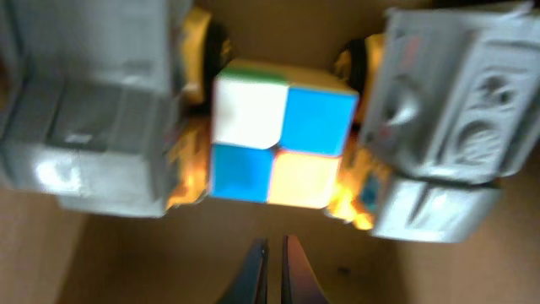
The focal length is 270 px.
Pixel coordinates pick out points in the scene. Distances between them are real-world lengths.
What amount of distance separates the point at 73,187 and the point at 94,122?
0.069 feet

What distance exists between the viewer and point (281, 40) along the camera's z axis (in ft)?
0.441

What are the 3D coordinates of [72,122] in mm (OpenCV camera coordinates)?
(-56, -8, 78)

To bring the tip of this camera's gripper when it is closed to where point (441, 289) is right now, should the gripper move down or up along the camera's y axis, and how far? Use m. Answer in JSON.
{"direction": "down", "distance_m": 0.034}

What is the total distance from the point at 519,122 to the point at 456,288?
0.085 meters

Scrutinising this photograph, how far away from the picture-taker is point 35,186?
81 millimetres

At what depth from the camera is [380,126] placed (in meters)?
0.098

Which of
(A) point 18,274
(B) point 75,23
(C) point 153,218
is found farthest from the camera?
(C) point 153,218

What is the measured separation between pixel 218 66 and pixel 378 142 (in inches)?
2.72

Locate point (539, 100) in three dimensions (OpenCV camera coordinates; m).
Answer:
(0.079, -0.015, 0.079)

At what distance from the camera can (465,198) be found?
0.092m

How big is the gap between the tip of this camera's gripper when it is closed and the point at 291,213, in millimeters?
86

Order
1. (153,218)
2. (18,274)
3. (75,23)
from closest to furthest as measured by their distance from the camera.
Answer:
(75,23)
(18,274)
(153,218)

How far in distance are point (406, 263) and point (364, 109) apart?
0.358 ft

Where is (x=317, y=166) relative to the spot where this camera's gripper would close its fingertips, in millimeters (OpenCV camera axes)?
(20, -29, 15)

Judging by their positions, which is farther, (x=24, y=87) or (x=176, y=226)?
(x=176, y=226)

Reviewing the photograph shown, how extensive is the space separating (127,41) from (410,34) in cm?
8.6

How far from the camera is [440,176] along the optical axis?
0.090 metres

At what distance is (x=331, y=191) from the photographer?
117 millimetres

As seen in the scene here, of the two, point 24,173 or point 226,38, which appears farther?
point 226,38

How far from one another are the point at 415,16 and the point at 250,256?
0.088 metres

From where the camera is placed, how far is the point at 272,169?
0.364 feet

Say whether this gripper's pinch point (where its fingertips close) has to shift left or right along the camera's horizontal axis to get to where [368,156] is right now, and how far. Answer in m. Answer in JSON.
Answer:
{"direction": "right", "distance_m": 0.040}

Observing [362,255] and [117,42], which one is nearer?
[117,42]

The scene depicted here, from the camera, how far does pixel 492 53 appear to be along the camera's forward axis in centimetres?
7.3

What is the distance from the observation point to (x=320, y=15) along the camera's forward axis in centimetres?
13.0

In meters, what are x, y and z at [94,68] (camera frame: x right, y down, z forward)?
(-0.051, -0.024, 0.080)
